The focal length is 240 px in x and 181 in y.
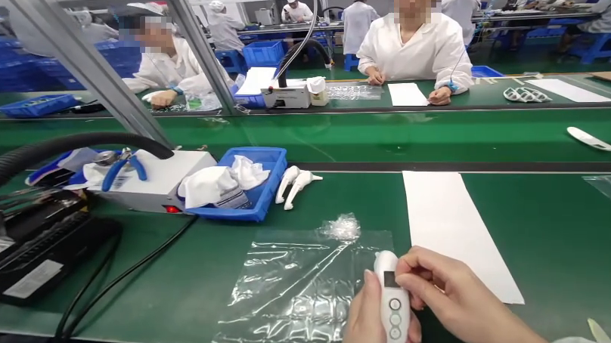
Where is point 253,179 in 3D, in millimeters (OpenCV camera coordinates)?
(-113, 19, 555)

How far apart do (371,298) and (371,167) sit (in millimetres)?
332

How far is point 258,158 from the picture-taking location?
0.586 meters

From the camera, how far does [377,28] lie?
0.841 m

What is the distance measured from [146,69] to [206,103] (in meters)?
0.699

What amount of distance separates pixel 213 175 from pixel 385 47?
37.52 inches

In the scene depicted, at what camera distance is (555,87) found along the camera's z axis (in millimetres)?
723

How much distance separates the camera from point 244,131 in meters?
0.975

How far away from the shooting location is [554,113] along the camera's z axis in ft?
2.027

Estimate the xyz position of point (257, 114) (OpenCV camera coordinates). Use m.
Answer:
(-0.181, -0.281, 0.875)

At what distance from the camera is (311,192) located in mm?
521

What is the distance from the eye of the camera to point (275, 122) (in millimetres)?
908

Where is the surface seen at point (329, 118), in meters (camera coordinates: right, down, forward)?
(0.099, -0.285, 0.923)

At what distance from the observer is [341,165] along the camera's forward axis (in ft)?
1.822

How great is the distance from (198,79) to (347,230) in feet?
3.248

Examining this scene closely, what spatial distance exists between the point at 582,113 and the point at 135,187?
1.186m

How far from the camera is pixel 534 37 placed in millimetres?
3173

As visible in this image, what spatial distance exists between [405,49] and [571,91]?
0.643m
